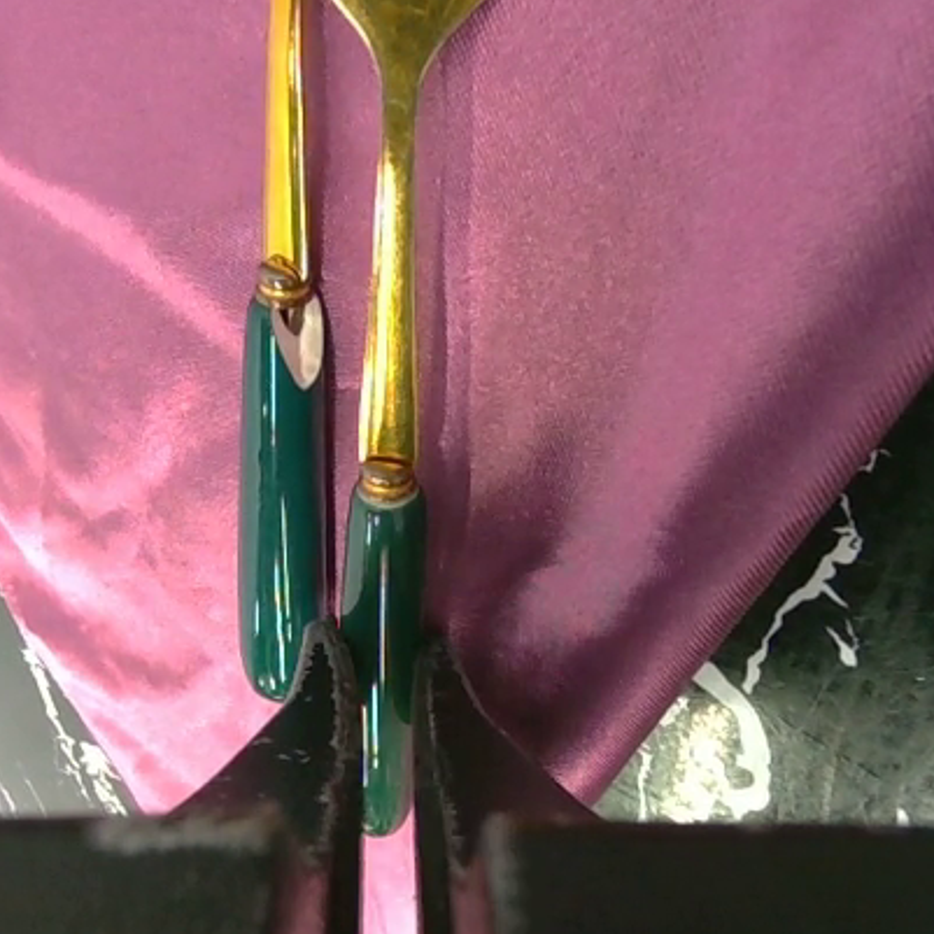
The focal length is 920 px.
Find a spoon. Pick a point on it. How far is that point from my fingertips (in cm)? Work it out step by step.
Where the fingertips would meet: at (394, 650), depth ≈ 14.9 cm
Spoon: at (280, 476), depth ≈ 13.7 cm
Ahead = object depth − fingertip depth = 13.7 − 14.9 = -1.2 cm
Right of the fingertips ≈ -1.7 cm
Down from the fingertips ≈ -2.8 cm
Total distance = √(ahead² + right² + down²) = √((-1.2)² + (-1.7)² + (-2.8)²) = 3.5 cm
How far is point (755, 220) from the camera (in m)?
0.08
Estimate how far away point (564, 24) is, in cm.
8.5
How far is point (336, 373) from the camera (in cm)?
13.0
